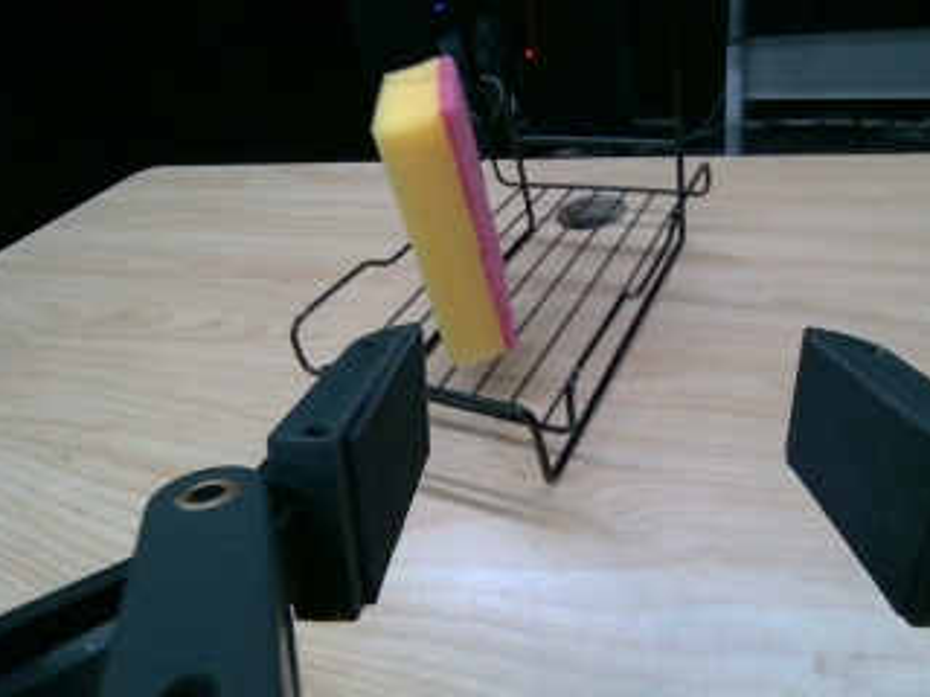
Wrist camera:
A grasp on the sponge requires a jaw opening of about 3.3 centimetres.
Physically, the sponge is about 12.4 centimetres in length.
Measured from the camera, the closer of the sponge and the rack is the sponge.
